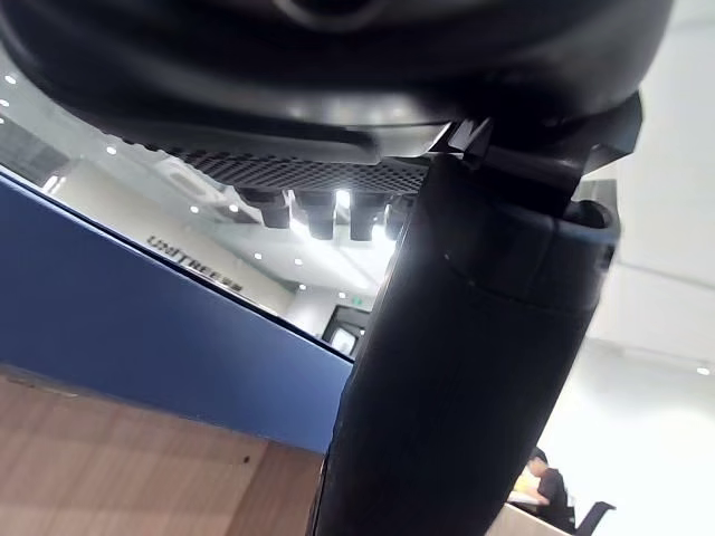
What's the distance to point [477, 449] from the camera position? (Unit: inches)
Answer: Roughly 2 in from the viewpoint.
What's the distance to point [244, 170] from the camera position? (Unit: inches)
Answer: Roughly 3 in from the viewpoint.
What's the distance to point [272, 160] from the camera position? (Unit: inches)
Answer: Roughly 3 in from the viewpoint.
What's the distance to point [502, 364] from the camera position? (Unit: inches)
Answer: Roughly 2 in from the viewpoint.
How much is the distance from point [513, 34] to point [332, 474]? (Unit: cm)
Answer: The distance is about 7 cm.
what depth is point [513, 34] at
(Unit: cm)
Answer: Maybe 4 cm.
